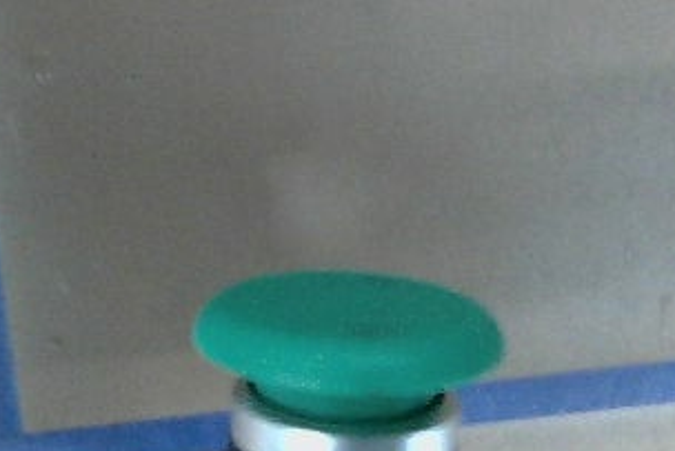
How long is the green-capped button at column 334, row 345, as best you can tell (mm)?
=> approximately 43 mm
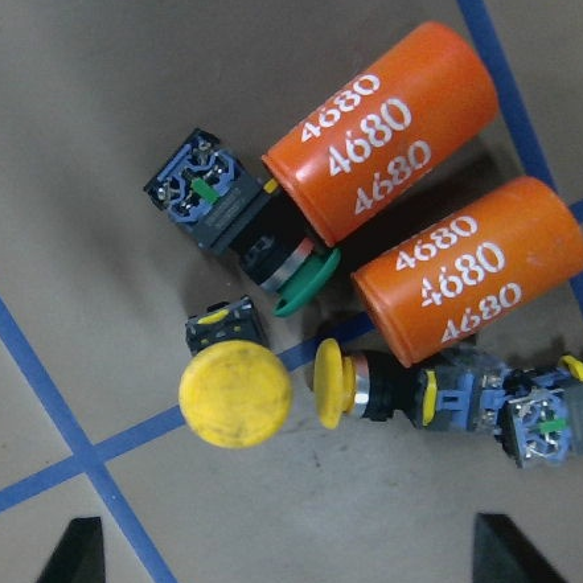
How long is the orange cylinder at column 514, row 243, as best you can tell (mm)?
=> approximately 82 mm
